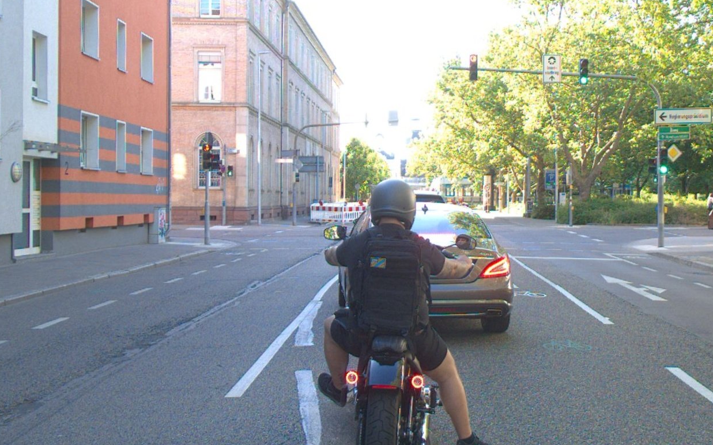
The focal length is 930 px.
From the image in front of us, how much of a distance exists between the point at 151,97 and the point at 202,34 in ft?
65.1

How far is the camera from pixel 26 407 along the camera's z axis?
24.0 feet

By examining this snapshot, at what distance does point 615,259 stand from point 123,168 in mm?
14071

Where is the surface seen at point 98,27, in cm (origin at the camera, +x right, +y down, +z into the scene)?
(-676, -490, 2500)

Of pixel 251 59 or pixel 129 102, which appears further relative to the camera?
pixel 251 59

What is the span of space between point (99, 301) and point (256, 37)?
3864 centimetres

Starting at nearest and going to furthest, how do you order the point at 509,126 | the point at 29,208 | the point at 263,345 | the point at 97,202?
the point at 263,345, the point at 29,208, the point at 97,202, the point at 509,126

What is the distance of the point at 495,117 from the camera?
69806mm

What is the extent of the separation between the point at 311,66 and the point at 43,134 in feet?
178

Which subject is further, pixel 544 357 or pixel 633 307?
pixel 633 307

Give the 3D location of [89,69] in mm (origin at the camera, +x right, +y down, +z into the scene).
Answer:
(-6756, -3734, 24263)

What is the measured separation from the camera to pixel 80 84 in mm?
23693

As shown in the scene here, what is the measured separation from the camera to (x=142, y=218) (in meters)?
28.9

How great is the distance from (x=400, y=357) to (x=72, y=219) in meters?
20.0

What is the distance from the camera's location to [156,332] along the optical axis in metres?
11.2

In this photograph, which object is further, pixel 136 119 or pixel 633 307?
pixel 136 119

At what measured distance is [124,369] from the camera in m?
8.88

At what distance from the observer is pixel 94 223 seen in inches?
976

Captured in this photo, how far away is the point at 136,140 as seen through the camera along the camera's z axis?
2833 centimetres

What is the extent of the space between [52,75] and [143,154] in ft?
26.5

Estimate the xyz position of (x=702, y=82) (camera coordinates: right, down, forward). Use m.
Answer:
(18.90, -7.29, 49.36)

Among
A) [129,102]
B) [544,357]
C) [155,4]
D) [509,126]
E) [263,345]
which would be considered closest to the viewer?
[544,357]

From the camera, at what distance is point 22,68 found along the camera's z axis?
20.3 meters
